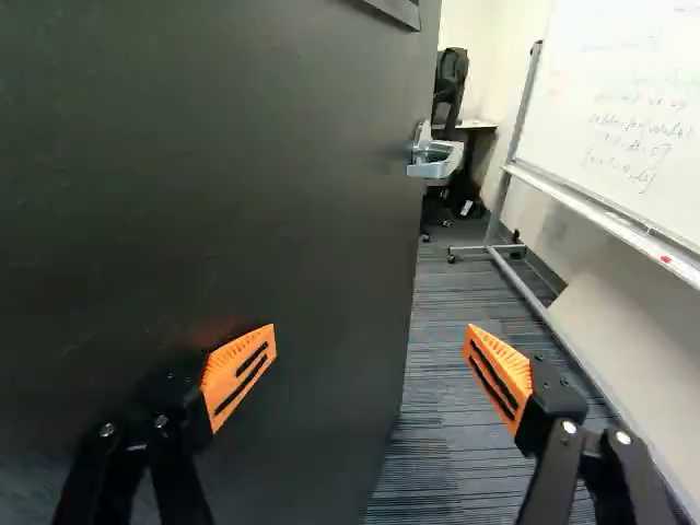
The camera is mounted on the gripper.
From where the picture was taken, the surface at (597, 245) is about 1.19 m away.
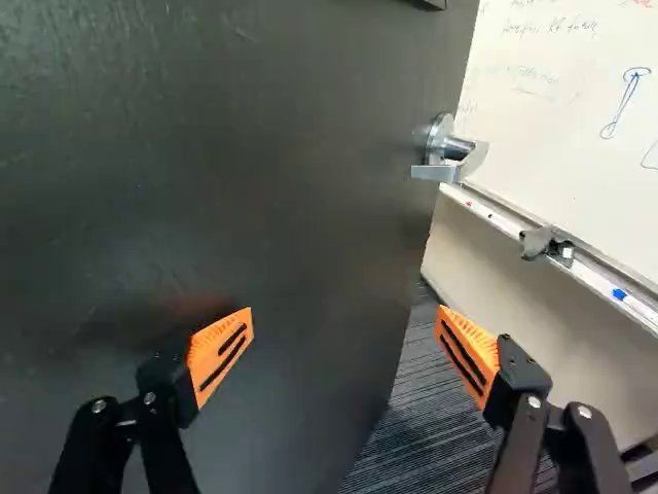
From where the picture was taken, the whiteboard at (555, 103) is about 0.65 m away.
